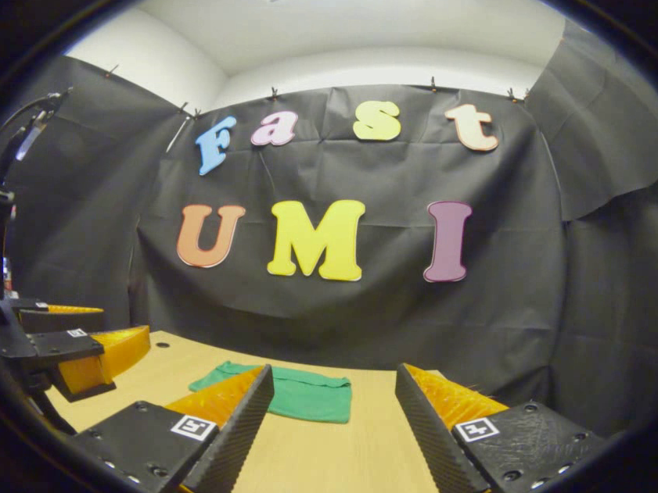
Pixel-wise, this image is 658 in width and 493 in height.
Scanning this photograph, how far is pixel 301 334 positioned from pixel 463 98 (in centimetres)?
136.6

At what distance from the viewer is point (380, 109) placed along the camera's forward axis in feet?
3.06

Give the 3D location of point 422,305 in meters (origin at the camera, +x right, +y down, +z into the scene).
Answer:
(0.316, 0.226, 0.779)

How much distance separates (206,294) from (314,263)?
0.47 m

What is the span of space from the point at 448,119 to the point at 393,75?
560 millimetres

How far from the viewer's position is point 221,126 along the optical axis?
111.3cm

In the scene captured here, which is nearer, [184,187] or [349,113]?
[349,113]

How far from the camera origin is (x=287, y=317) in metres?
0.85

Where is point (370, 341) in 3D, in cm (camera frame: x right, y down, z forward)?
(14.4, 37.8, 80.7)

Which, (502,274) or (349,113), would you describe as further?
(349,113)

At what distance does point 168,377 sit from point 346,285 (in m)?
0.67

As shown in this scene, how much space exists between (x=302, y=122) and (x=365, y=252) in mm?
727

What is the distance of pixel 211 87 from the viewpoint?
4.531 feet

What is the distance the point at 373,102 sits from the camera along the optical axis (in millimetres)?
949

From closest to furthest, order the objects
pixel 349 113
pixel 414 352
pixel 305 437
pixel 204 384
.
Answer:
pixel 305 437, pixel 204 384, pixel 414 352, pixel 349 113

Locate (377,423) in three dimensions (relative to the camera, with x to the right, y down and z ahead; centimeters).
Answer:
(10.5, 45.2, 41.8)

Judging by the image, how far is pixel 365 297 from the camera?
813mm

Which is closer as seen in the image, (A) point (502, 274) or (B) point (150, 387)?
(B) point (150, 387)

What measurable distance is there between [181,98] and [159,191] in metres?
0.85

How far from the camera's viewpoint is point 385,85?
961 mm

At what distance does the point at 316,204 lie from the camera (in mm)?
907

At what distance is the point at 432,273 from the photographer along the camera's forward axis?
0.77m

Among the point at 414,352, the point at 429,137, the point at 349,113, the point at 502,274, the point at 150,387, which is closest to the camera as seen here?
the point at 150,387
